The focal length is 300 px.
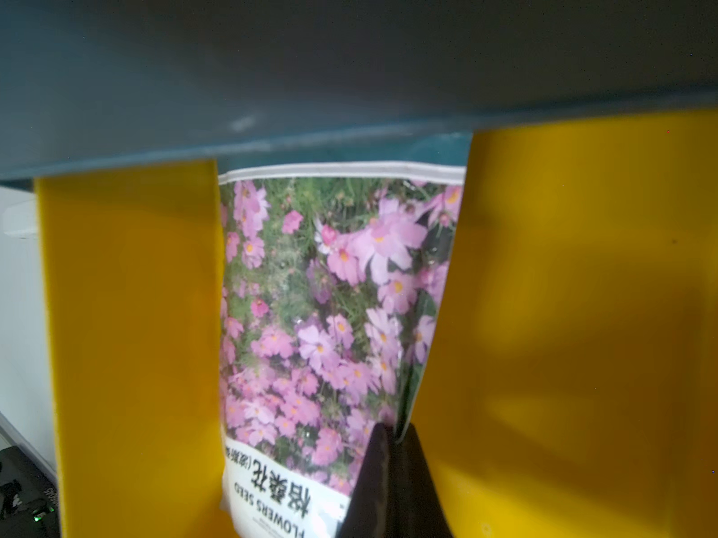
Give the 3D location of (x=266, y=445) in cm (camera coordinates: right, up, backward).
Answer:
(-3.5, -6.3, -12.0)

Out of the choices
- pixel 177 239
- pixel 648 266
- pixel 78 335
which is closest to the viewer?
pixel 648 266

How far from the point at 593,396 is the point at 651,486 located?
0.03 metres

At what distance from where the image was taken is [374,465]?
0.248ft

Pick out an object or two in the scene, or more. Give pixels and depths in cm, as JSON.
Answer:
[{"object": "drawer", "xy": [606, 326], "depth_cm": 8.1}]

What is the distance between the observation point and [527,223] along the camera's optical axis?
0.09 metres

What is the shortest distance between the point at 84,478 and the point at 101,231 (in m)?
0.07

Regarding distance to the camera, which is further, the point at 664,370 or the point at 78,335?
the point at 78,335

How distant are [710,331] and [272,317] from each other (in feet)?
0.42

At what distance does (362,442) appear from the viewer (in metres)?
0.10

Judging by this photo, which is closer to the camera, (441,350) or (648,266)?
(648,266)

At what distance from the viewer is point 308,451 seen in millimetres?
111

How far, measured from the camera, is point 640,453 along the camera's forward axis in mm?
80

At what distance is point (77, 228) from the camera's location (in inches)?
3.83

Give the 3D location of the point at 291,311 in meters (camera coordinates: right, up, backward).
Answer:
(-0.023, -0.014, -0.108)

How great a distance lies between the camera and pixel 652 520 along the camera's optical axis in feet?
0.27

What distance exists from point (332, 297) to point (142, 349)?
70mm

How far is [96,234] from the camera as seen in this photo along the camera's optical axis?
3.97 inches
